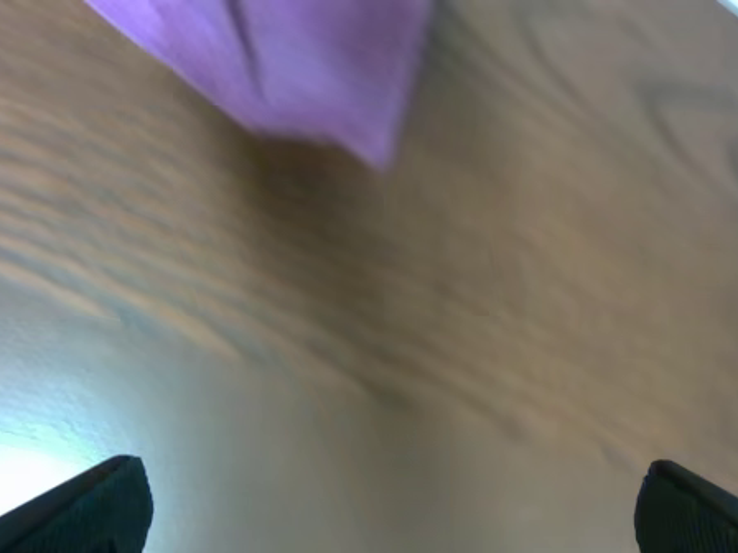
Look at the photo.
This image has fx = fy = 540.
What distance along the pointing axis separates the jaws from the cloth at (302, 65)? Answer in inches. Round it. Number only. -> 8
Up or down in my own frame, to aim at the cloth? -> up
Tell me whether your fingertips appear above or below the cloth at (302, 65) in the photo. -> below
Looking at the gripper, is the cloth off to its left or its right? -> left
